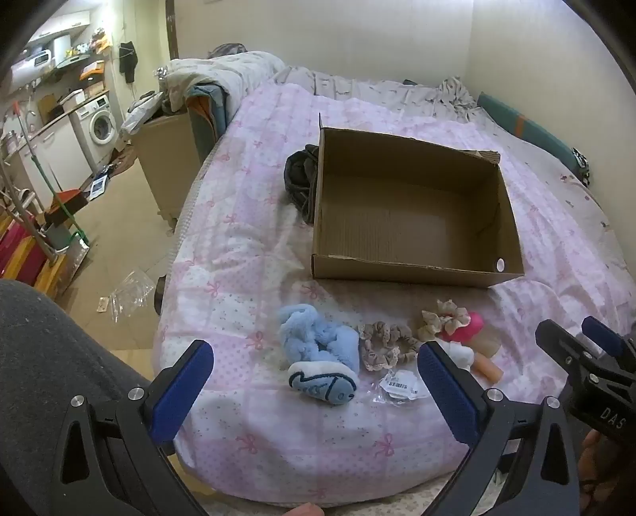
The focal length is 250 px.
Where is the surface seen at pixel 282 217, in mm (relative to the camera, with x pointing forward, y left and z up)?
(390, 53, 86)

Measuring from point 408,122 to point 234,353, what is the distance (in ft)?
2.922

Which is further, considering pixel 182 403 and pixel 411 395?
pixel 411 395

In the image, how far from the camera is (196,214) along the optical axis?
0.403 meters

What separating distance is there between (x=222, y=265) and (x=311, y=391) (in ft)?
0.685

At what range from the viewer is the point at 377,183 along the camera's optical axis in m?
0.375

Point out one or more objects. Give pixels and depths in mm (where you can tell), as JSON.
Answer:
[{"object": "flat beige lace-edged scrunchie", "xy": [384, 343]}, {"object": "fluffy light-blue baby bootie", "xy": [318, 349], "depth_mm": 235}]

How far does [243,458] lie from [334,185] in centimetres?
38.3

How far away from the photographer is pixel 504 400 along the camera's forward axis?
55 mm

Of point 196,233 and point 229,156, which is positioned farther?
point 229,156

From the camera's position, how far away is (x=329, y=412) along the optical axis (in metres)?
0.198

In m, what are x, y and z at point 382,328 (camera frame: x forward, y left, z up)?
(0.255, -0.074, -0.064)

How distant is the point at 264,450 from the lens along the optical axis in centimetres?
17.6

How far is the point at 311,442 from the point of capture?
0.183m

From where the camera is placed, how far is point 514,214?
41.4 centimetres

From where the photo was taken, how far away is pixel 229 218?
35.9cm

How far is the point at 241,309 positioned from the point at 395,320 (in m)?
0.185

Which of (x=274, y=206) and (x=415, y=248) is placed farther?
(x=274, y=206)
